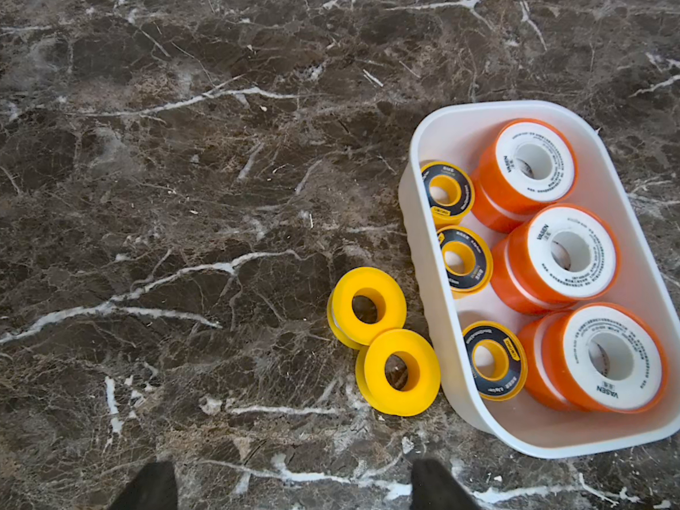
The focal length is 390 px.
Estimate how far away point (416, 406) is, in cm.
27.9
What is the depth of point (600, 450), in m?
0.238
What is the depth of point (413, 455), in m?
0.291
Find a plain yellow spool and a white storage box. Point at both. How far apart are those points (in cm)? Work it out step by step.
Plain yellow spool: at (400, 342), depth ≈ 29.0 cm
White storage box: at (453, 134), depth ≈ 33.6 cm
Offset across the image ≈ 17.0 cm
Depth offset = 33.6 − 29.0 = 4.6 cm
Total distance = √(offset across the image² + depth offset²) = √(17.0² + 4.6²) = 17.6 cm
